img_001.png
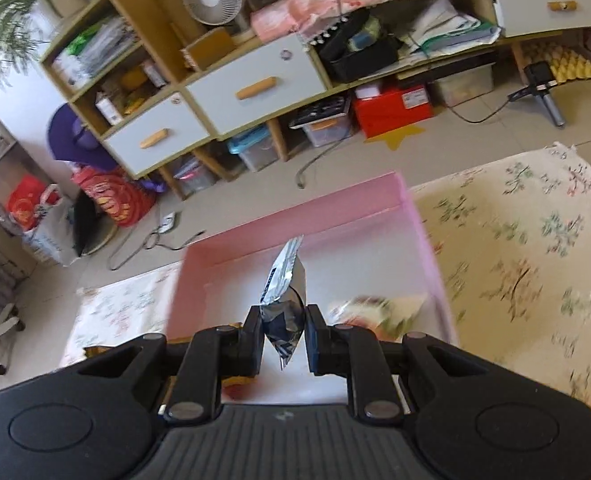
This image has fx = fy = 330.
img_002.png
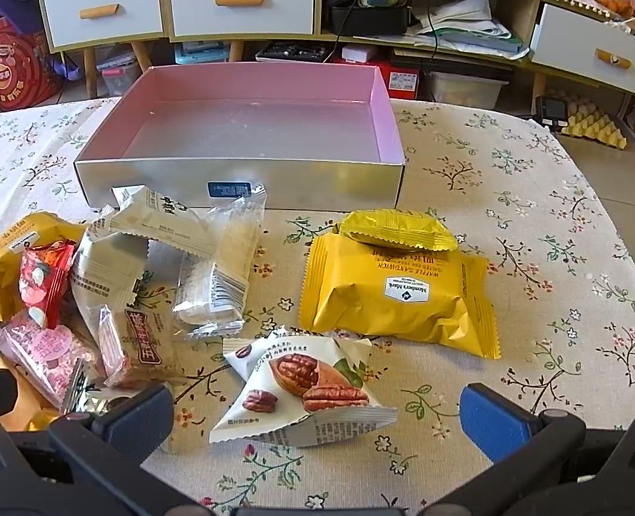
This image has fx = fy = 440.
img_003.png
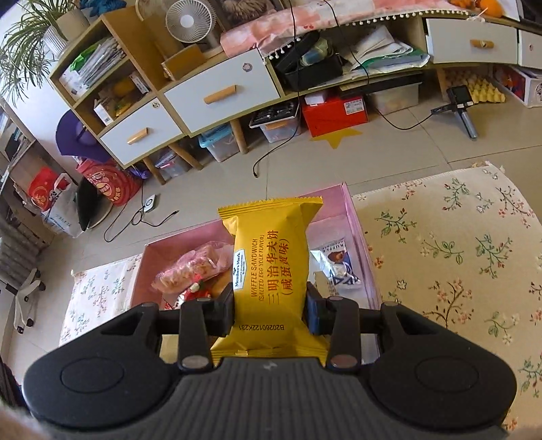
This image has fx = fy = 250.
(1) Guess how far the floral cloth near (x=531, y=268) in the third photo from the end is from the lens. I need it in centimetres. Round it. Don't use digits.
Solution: twenty-two centimetres
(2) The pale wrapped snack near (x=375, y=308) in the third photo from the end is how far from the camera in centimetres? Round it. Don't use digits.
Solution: twenty-one centimetres
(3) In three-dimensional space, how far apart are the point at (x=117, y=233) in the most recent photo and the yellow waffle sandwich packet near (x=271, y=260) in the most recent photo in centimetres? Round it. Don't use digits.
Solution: one hundred twenty-two centimetres
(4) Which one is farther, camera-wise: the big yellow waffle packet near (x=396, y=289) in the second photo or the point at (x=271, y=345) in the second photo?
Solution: the big yellow waffle packet near (x=396, y=289) in the second photo
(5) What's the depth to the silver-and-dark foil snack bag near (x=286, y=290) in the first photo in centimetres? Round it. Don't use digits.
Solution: twelve centimetres
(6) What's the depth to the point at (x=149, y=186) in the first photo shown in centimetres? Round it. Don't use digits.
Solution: one hundred twenty-six centimetres
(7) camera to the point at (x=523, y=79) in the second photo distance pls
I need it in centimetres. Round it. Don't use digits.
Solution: one hundred thirteen centimetres
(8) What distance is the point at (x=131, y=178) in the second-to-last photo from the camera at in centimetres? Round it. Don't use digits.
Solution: thirty-one centimetres
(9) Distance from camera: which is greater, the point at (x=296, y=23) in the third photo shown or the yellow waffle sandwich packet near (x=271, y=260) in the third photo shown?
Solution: the point at (x=296, y=23) in the third photo shown
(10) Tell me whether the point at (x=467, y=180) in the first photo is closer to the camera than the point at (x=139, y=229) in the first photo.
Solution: yes
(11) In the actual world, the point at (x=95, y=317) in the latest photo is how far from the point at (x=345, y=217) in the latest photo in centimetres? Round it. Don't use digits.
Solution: forty-two centimetres
